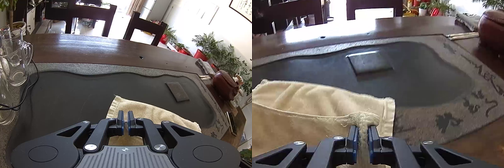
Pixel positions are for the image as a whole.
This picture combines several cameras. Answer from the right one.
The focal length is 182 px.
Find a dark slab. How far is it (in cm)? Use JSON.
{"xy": [370, 64], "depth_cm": 43.5}
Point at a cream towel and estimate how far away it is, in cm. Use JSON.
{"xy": [295, 107], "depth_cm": 31.1}
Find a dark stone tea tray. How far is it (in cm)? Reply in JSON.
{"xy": [412, 79], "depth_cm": 38.6}
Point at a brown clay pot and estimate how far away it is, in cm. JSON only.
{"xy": [502, 32], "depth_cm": 41.9}
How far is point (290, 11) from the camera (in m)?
1.010
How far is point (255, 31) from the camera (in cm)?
168.9
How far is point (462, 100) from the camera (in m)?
0.324
